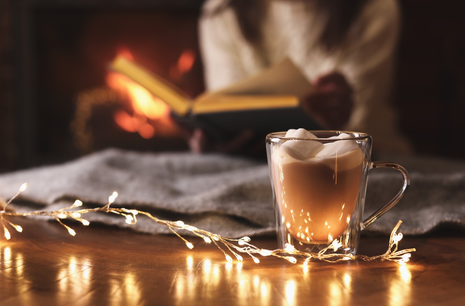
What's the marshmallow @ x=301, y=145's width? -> About 3.4 cm, judging by the image.
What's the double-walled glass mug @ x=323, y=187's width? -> About 9.4 cm, judging by the image.
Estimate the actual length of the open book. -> It's 27.2 cm long.
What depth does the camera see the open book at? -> 83.3 cm from the camera.
